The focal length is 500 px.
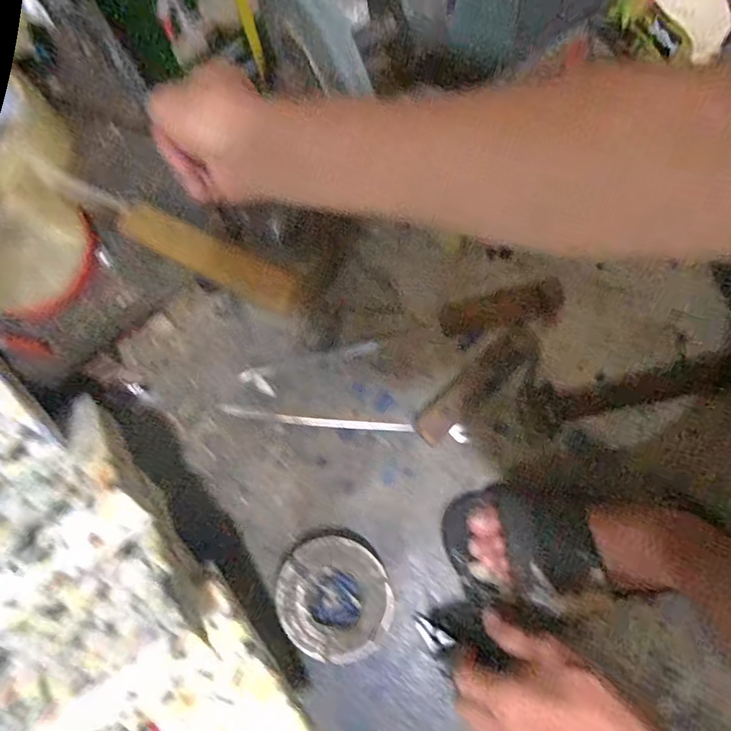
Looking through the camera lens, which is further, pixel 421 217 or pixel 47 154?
pixel 47 154

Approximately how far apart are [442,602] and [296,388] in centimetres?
27.3

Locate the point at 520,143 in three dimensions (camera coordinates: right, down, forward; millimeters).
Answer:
(73, -105, 236)

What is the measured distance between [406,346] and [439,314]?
5.5cm

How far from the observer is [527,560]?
1.570 ft

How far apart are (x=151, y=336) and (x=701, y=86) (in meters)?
0.545

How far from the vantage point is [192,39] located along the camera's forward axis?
515 millimetres

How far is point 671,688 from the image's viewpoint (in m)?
0.487

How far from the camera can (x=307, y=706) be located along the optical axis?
493 mm

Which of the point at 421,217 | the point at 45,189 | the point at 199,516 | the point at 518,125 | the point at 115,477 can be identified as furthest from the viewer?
the point at 199,516

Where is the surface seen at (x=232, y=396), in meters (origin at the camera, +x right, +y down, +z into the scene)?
(-0.150, 0.035, 0.564)

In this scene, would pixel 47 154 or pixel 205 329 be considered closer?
pixel 47 154

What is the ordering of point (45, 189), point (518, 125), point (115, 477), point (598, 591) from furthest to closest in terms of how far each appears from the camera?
point (598, 591)
point (45, 189)
point (115, 477)
point (518, 125)

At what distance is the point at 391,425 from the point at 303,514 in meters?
0.135

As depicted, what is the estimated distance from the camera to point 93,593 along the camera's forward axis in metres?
0.333

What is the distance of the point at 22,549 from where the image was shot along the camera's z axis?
0.321 meters

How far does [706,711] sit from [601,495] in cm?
21.5

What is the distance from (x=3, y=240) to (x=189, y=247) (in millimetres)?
154

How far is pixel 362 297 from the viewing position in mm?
584

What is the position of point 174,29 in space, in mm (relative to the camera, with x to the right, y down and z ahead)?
(-191, -336, 499)

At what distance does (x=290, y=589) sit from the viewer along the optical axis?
19.55 inches

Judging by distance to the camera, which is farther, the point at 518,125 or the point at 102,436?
the point at 102,436

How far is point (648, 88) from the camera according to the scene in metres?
0.212
